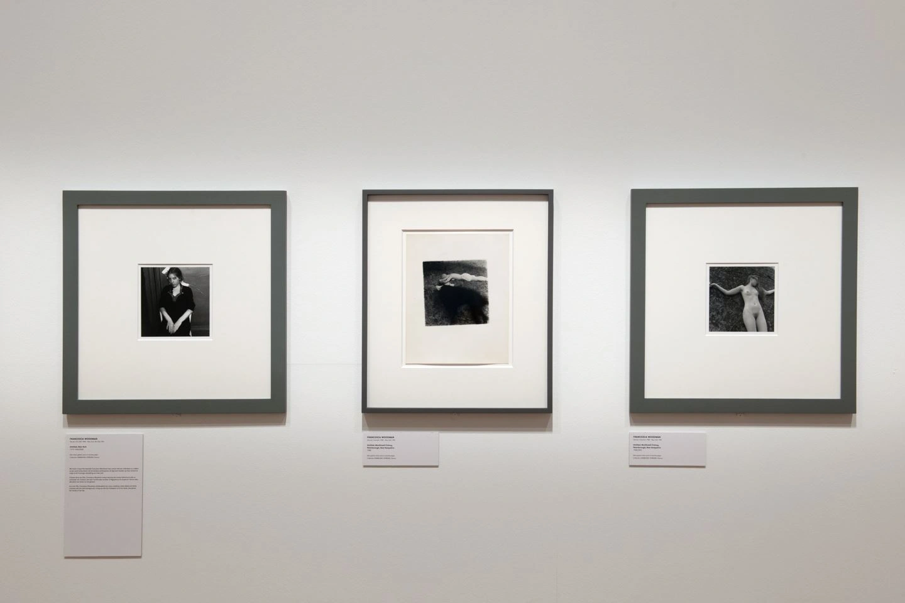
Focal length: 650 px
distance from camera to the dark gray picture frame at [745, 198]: 125.2 cm
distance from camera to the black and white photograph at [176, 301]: 126.1 cm
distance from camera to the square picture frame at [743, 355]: 126.1 cm
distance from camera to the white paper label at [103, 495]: 127.4 cm
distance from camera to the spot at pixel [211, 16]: 127.2 cm
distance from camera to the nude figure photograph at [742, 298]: 125.6 cm
